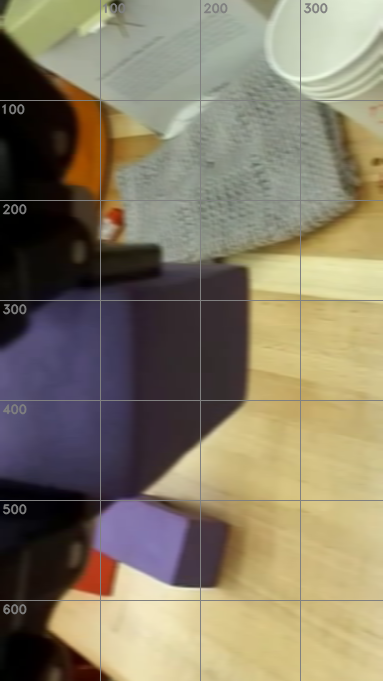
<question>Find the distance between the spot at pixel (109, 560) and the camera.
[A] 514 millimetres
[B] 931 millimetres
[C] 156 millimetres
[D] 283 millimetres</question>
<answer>A</answer>
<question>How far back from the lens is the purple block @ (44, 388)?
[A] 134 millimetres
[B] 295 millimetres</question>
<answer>A</answer>
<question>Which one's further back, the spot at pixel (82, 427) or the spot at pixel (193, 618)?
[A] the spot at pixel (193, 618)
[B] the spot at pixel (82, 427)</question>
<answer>A</answer>
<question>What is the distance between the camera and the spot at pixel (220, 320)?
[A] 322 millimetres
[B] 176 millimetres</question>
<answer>B</answer>
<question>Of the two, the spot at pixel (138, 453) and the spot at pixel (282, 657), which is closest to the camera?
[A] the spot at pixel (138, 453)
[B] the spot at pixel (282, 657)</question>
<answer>A</answer>
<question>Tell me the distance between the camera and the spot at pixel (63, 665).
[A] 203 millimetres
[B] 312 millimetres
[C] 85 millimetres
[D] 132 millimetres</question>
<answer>D</answer>
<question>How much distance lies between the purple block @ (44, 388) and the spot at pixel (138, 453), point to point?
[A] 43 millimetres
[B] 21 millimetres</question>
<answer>B</answer>
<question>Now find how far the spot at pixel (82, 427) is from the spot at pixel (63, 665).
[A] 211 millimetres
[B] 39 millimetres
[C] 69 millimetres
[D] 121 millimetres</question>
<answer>B</answer>
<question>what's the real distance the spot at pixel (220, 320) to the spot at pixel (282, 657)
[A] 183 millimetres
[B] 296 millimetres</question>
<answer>B</answer>
